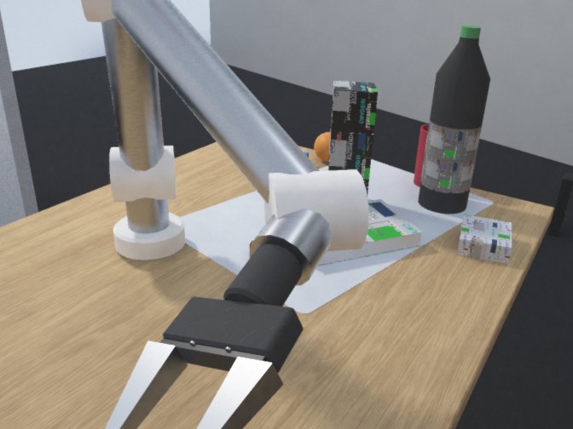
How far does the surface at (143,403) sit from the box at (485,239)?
0.597 meters.
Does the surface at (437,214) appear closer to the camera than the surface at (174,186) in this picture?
No.
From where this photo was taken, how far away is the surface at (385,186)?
1.069 meters.
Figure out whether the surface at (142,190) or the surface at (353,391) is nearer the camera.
The surface at (353,391).
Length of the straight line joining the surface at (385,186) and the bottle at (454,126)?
0.211 meters.
